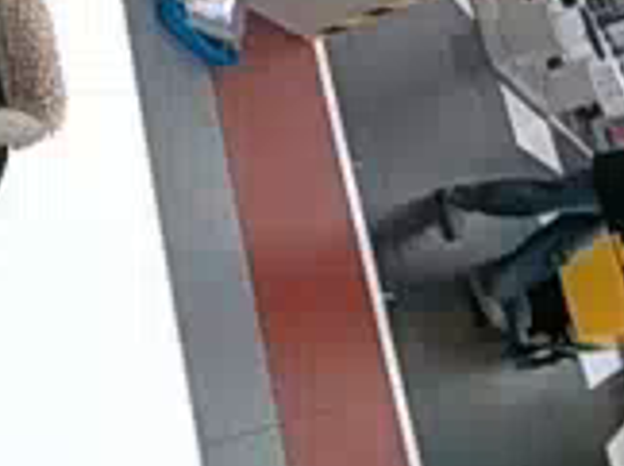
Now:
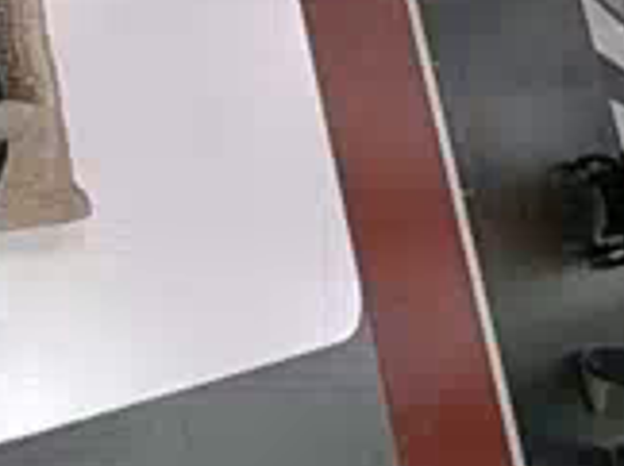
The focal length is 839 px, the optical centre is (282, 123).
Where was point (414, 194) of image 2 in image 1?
[331, 299]
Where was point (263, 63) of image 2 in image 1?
[94, 215]
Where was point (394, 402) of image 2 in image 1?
out of view
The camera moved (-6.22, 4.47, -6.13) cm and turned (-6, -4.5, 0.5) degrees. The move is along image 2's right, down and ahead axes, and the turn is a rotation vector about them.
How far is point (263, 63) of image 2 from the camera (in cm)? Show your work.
Same point in image 1: (94, 215)
Lens distortion: small
With the camera's turn undone = (94, 215) rotated by (6, 4.5, -0.5) degrees = (164, 127)
Disparity in x = 164 − 263 = -99 px
Pixels from centre = 164 − 282 = -118 px
Depth = (focal length × move right − pixels from centre × move ahead) ÷ disparity = (839 × (-6.22) − (-118) × (-6.13)) ÷ (-99) = (-5218.58 − 723.34) ÷ (-99) = -5941.92 ÷ (-99) = 60.0 cm
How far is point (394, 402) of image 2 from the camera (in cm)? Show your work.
Same point in image 1: out of view, so can't triangulate
Depth ≈ 226.3 cm
